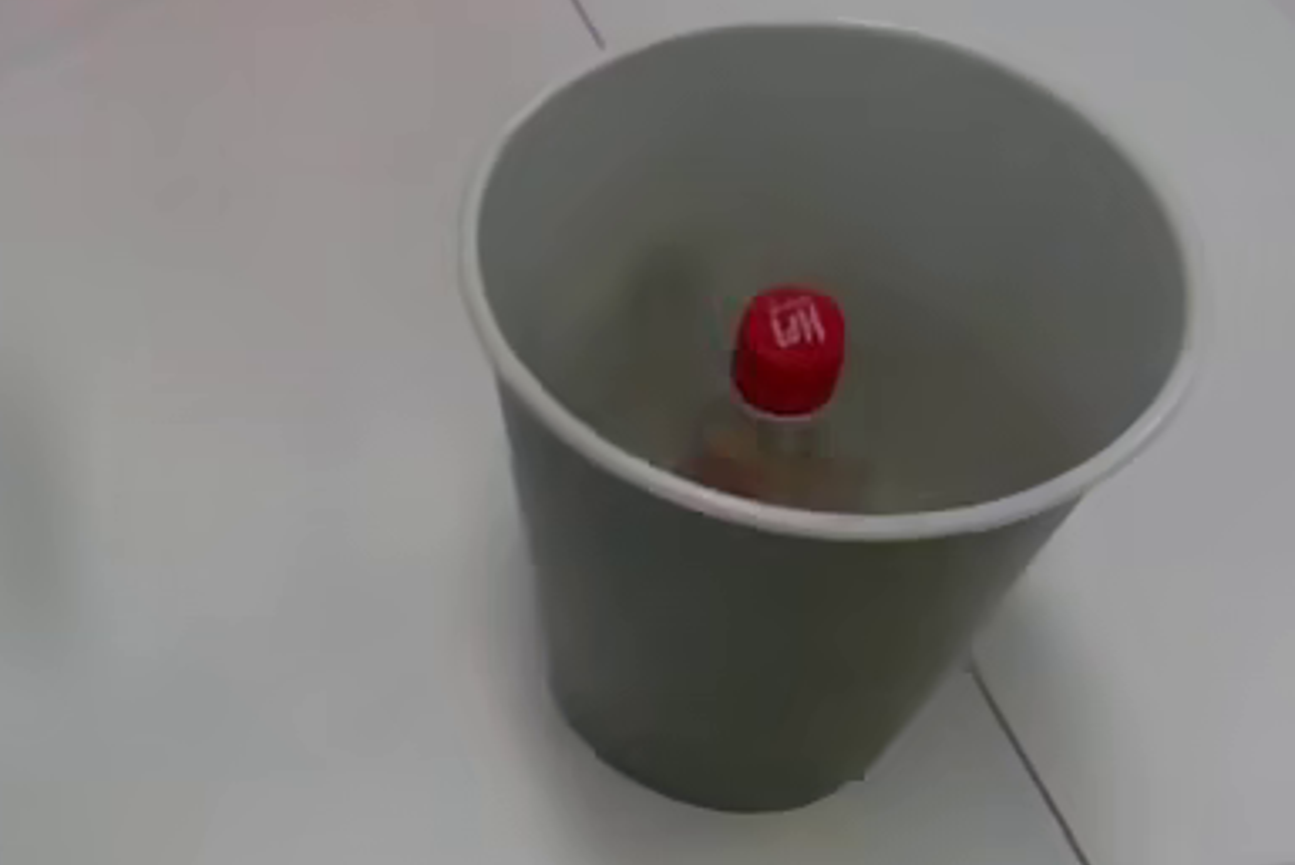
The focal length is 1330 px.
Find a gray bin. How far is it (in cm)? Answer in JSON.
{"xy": [724, 668], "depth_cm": 40.4}
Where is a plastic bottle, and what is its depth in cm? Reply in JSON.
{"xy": [788, 371], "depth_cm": 37.2}
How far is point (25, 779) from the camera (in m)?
0.533
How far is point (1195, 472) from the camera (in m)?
0.603
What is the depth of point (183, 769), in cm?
53.6
